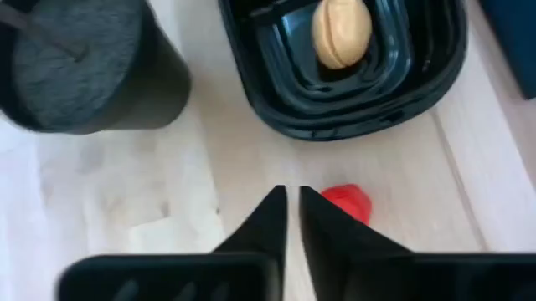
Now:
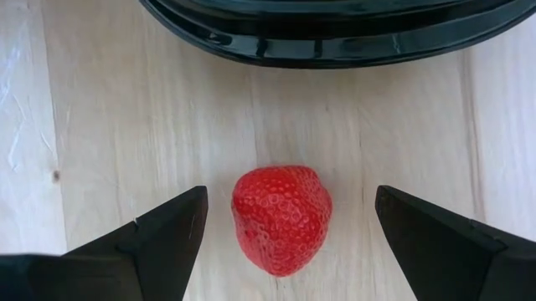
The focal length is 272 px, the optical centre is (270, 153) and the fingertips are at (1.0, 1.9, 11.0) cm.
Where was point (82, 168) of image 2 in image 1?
[231, 205]
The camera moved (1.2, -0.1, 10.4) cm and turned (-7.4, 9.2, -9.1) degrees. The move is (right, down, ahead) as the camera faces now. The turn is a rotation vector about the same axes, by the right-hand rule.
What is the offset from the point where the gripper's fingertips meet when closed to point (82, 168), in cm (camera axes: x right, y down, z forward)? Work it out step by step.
In image 1: (231, 205)
Lens distortion: small
Without the rotation = (231, 205) rotated by (7.4, -9.2, 9.1) degrees = (181, 160)
Shift in x = 181 - 82 = 99 px
Pixels from centre = 181 - 270 = -89 px
Depth = (focal length * move right - pixels from centre * move ahead) / shift = (272 * 1.2 - (-89) * 10.4) / 99 = (326.4 - (-925.6)) / 99 = 1252 / 99 = 12.6 cm
Right of the camera = (x - centre x) * depth / focal length = (82 - 270) * 12.6 / 272 = -8.7 cm
Down from the camera = (y - centre y) * depth / focal length = (168 - 153) * 12.6 / 272 = 0.7 cm
From the fingertips = (right, down, depth) - fingertips = (-8.7, 0.7, 12.6) - (1.0, 1.9, 11.0) = (-9.7, -1.2, 1.6) cm
Between the fingers? no
